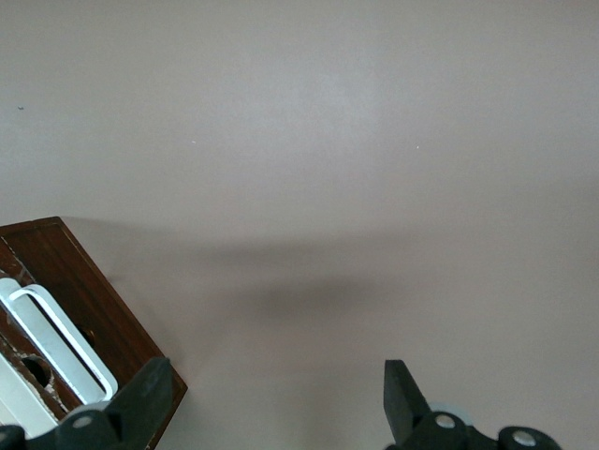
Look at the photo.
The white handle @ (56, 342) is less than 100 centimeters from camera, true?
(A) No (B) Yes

(B)

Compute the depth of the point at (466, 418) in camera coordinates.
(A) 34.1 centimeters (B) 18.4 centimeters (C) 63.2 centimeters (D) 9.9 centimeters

(C)

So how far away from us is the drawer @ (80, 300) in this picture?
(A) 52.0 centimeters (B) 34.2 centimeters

(A)

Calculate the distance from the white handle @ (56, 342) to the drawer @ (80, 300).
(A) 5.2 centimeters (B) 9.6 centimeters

(B)

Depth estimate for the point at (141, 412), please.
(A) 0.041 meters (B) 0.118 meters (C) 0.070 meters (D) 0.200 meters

(B)

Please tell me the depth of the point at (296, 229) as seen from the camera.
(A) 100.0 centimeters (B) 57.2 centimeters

(B)

